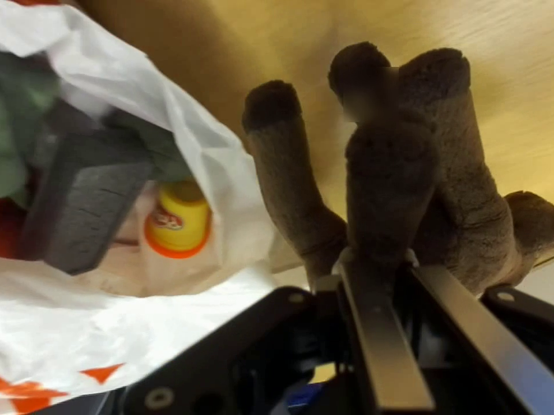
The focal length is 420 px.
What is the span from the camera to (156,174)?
0.31m

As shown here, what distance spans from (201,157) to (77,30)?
9.8cm

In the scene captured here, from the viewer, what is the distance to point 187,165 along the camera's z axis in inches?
11.89

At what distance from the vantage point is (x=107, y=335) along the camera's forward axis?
0.874ft

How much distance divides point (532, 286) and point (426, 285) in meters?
0.41

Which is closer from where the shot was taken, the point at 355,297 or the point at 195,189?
the point at 355,297

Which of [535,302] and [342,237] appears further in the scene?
[342,237]

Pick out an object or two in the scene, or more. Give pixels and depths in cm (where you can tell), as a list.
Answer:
- brown plush toy [465, 224]
- dark block [91, 214]: 28.1 cm
- yellow tub [180, 219]: 33.2 cm
- white plastic bag [126, 329]: 27.4 cm

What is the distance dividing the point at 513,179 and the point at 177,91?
0.28m

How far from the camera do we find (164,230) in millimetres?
343

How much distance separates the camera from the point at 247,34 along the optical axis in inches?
9.42

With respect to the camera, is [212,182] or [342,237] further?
[212,182]

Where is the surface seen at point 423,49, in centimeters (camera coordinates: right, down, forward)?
(8.6, -9.3, 24.6)

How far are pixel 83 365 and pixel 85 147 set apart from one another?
138 mm

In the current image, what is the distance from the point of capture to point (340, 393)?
0.280 ft

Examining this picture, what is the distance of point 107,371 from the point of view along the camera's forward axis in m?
0.29

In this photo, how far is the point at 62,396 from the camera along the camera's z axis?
30.0 cm

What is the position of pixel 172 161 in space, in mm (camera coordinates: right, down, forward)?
(-72, -32, 298)
